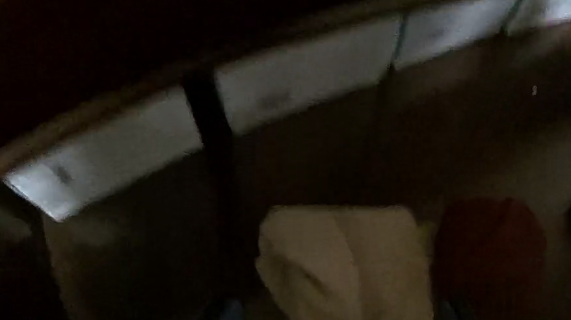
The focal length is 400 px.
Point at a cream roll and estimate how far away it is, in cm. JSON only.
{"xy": [350, 275], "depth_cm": 13.7}
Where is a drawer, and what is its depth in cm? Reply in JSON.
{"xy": [480, 123], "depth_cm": 21.2}
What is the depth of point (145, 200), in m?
0.18
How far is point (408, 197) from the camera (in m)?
0.19
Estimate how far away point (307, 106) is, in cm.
20.4
